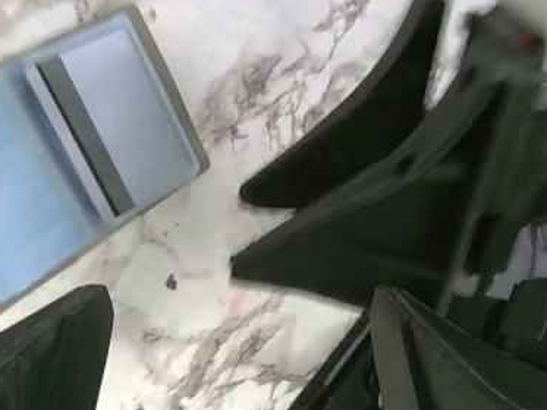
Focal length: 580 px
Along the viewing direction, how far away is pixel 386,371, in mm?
About 136 millimetres
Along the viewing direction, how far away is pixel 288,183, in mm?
About 270 millimetres
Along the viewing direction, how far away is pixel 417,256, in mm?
About 210 millimetres
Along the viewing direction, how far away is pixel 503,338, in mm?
About 430 millimetres
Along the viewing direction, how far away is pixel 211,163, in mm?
About 363 millimetres
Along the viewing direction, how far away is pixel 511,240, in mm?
About 206 millimetres
